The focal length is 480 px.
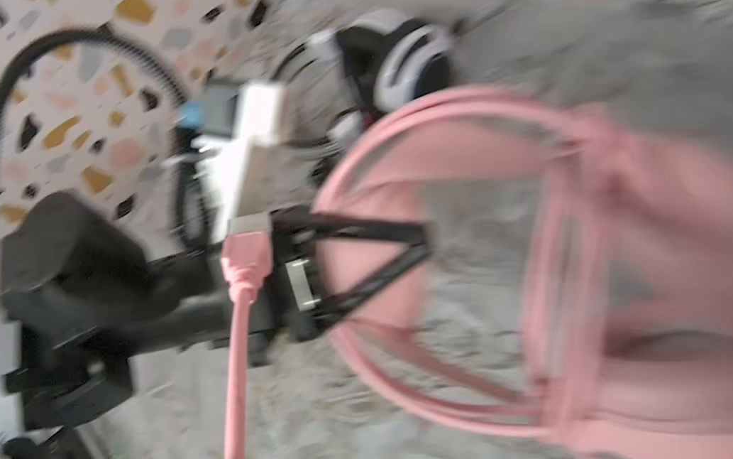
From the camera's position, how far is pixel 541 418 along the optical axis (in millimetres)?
258

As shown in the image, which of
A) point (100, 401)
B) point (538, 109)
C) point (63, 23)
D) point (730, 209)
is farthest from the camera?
point (63, 23)

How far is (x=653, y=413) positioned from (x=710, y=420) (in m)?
0.017

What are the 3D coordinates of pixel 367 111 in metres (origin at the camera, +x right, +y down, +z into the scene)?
(-0.005, -0.125, 0.560)

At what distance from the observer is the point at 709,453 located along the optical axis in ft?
0.746

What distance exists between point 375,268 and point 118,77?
0.593m

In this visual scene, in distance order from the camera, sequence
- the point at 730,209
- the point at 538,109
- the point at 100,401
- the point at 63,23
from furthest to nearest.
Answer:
the point at 63,23 > the point at 100,401 > the point at 538,109 > the point at 730,209

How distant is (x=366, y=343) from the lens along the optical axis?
0.307 m

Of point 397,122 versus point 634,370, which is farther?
point 397,122

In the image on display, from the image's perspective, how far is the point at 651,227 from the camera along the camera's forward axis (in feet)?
0.758

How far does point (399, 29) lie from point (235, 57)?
39.8 centimetres

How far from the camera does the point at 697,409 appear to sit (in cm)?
22.6

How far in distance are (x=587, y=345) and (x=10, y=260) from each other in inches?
11.17

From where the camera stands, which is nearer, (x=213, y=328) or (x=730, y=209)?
(x=730, y=209)

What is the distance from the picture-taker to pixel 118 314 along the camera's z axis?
0.242 m

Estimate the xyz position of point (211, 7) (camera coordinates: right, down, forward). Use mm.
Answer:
(-257, -345, 749)

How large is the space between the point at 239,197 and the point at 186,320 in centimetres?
8.2

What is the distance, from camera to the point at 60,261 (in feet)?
0.690

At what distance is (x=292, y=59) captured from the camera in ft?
2.083

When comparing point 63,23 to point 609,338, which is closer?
point 609,338

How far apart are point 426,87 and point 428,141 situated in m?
0.312

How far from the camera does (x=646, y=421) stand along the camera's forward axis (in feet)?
0.767

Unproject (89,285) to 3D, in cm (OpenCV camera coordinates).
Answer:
(-14.5, 2.8, 22.3)
